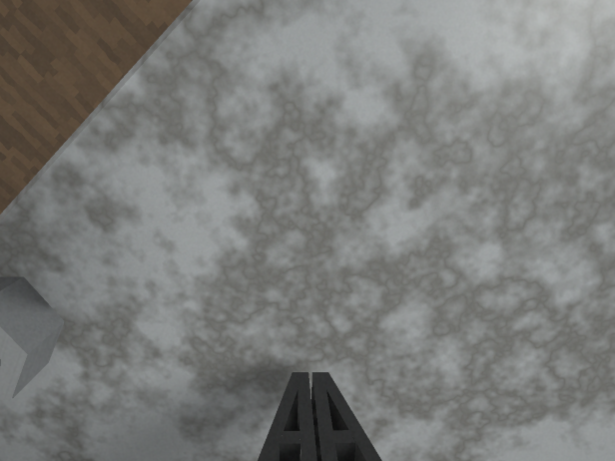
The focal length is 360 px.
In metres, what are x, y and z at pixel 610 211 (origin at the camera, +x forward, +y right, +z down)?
(0.105, 0.083, -0.005)

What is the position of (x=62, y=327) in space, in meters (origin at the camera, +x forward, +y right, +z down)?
(0.115, -0.080, 0.032)

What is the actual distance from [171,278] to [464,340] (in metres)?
0.094

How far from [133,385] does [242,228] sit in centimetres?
7.0

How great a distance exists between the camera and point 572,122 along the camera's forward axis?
97 mm

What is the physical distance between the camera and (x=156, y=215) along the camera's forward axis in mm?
103

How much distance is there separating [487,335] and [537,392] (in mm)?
30

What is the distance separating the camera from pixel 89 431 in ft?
0.424

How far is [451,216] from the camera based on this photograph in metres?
0.104

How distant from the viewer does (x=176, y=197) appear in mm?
102

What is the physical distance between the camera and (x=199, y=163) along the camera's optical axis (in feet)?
0.324

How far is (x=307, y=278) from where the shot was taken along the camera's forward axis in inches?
4.34

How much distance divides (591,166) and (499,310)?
0.047m

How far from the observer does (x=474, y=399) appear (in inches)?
4.93

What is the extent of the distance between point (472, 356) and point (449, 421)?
27mm

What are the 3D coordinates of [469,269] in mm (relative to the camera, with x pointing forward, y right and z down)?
(110, 47, 12)

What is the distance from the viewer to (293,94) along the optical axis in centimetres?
9.4
